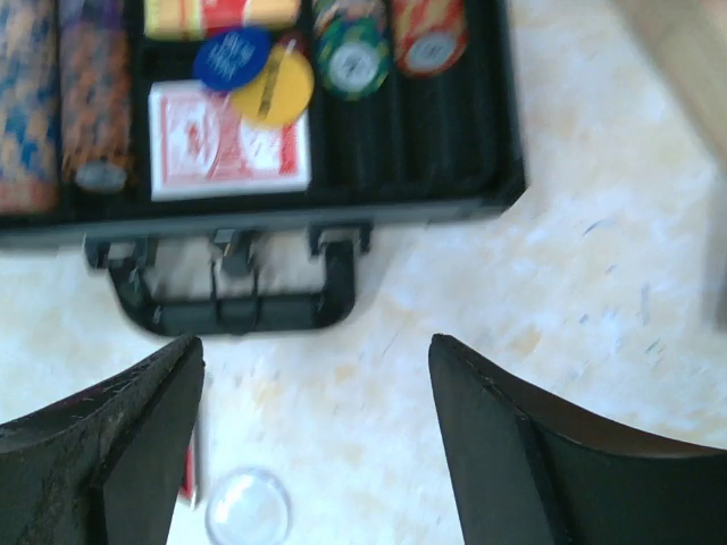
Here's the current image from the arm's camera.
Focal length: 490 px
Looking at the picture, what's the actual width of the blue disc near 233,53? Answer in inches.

Something like 1.9 inches.

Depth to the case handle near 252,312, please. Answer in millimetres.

282 millimetres.

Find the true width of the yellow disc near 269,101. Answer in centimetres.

Somewhere near 4.7 centimetres.

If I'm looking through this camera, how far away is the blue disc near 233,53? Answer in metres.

Roughly 0.281 metres.

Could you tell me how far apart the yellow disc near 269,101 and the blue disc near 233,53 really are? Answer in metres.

My estimate is 0.035 metres.

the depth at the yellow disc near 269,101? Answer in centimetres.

The camera is 28.0 centimetres from the yellow disc near 269,101.

